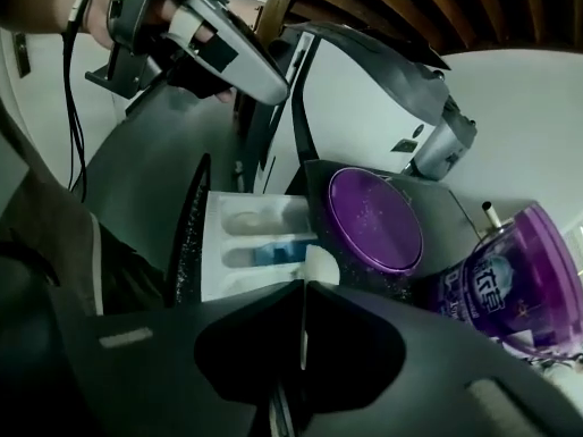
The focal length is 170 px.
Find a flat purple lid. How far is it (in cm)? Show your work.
Position in the image: (376, 218)
Opposite edges: (339, 170), (411, 270)
Apparent size = √((411 − 339)² + (270 − 170)²) = 123 px
Actual size ≈ 16.2 cm
Depth = focal length × actual size ÷ apparent size = 170 × 16.2 ÷ 123 = 22.4 cm
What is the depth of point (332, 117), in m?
0.44
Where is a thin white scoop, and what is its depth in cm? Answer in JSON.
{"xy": [318, 267], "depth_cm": 12.5}
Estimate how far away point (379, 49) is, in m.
0.32
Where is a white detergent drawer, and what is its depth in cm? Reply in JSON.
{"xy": [247, 245], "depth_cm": 19.6}
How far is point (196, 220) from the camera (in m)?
0.17
